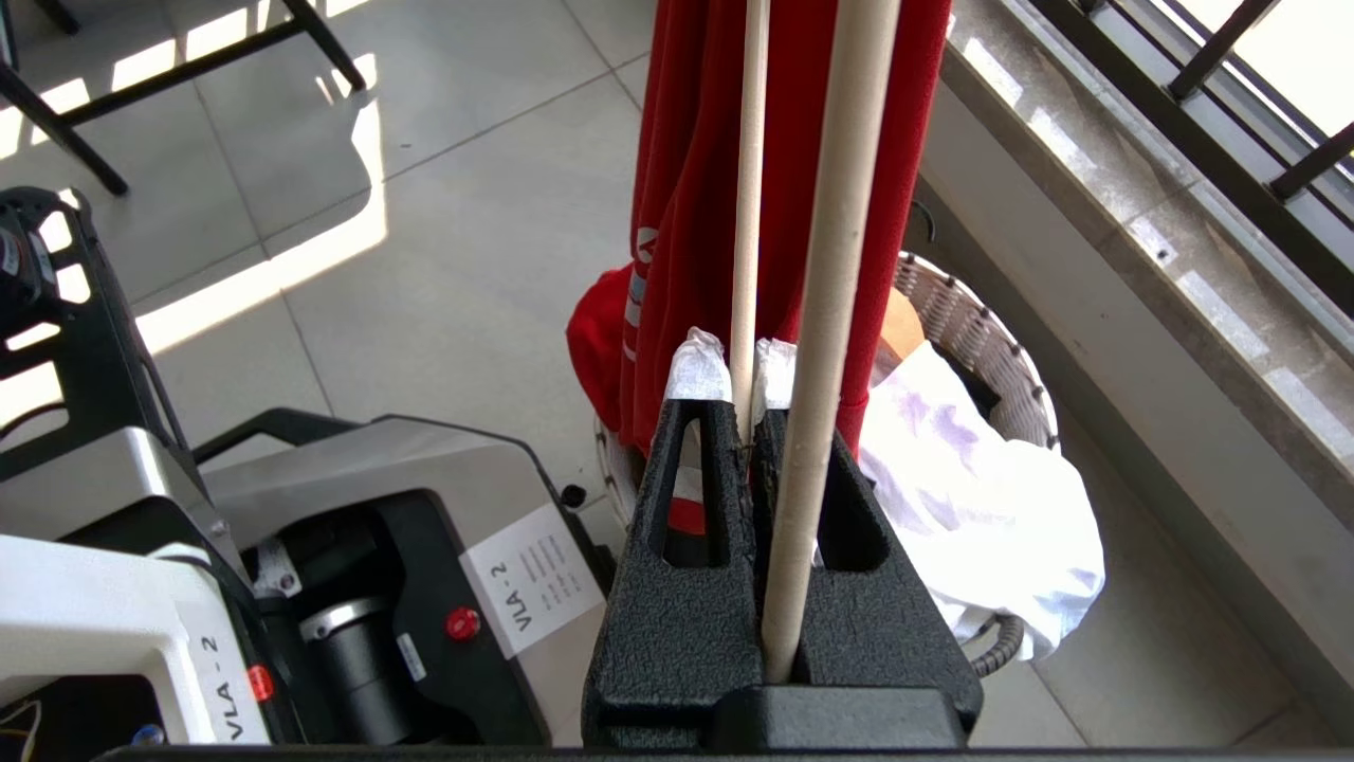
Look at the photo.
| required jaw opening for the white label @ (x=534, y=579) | 0.096 m. |
